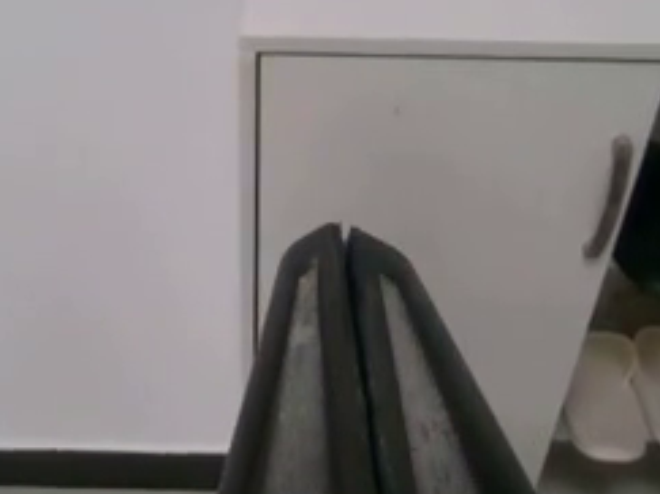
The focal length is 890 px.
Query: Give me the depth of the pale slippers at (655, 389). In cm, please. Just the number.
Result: 90.6
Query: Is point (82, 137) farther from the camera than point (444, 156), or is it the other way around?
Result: point (82, 137)
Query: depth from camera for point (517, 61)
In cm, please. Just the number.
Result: 54.1
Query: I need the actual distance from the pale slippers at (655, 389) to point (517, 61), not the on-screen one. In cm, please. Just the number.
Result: 49.2
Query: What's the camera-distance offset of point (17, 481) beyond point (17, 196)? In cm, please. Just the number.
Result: 26.8
